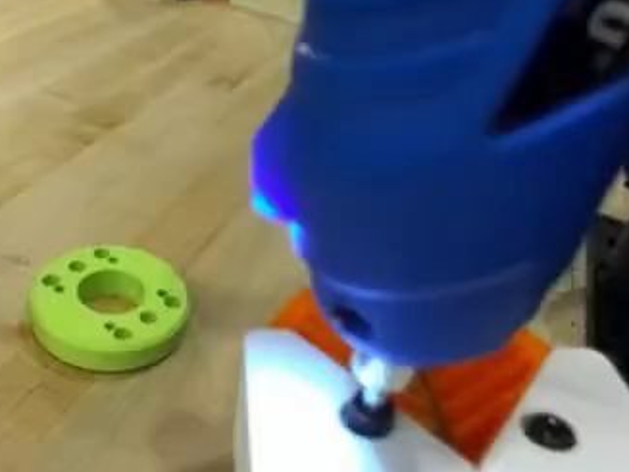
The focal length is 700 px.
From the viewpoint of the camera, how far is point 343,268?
0.091 meters

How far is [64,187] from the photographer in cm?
47.0

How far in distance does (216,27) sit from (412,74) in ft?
2.436

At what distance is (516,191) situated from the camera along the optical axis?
8.0 cm

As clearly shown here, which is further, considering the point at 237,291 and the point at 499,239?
the point at 237,291

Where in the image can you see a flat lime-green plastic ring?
(110,307)

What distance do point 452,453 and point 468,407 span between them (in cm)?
1.5

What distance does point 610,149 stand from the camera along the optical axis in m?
0.083

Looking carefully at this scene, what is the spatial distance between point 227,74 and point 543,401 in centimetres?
61.1

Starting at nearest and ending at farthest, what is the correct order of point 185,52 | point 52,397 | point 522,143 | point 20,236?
1. point 522,143
2. point 52,397
3. point 20,236
4. point 185,52

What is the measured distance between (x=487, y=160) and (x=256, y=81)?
62.1cm

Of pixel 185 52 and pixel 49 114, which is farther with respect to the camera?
pixel 185 52

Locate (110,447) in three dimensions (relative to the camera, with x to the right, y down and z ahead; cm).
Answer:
(-9.5, 9.9, 31.7)

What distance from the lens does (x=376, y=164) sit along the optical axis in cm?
8.0

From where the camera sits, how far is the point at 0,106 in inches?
21.15

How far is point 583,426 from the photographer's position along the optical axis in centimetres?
10.4

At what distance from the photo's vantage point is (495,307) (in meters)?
0.092

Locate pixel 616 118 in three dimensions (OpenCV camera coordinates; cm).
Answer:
(3.1, -1.2, 8.0)
